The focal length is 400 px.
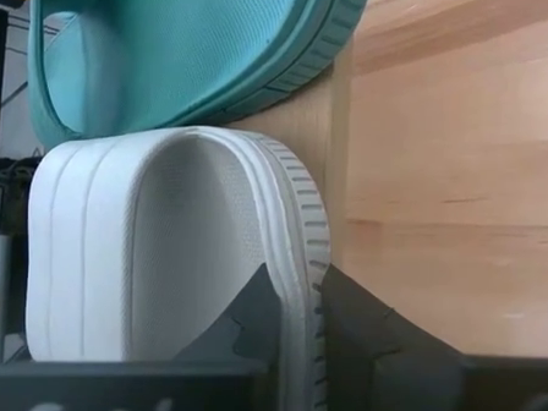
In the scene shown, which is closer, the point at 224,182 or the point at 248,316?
the point at 248,316

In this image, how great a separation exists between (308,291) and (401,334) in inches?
1.21

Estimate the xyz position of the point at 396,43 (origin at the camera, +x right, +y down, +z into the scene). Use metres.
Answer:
(0.088, -0.116, 0.285)

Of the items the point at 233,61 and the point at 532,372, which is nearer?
the point at 532,372

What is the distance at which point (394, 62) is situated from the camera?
0.28 metres

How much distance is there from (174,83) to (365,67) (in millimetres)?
184

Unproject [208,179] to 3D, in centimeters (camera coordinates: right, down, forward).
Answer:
(-1.9, -0.8, 11.6)

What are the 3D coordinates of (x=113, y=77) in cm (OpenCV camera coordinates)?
(-8.9, -7.1, 21.5)

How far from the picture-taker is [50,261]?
0.401ft

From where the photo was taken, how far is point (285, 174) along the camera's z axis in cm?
10.6

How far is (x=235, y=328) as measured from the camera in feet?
0.22

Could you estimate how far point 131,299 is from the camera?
0.364ft

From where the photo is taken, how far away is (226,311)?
0.242 ft

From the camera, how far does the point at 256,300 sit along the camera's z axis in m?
0.08

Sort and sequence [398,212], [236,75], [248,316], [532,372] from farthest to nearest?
[398,212], [236,75], [248,316], [532,372]

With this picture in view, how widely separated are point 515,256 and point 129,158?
21.5 cm

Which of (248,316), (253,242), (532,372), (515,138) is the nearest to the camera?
(532,372)

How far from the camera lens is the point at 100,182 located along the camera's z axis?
112mm

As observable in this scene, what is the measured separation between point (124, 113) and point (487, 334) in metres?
0.24

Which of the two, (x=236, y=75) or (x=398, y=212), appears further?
(x=398, y=212)

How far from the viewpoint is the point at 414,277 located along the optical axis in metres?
0.27

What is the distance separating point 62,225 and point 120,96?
0.11m

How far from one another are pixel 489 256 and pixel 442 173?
0.06m
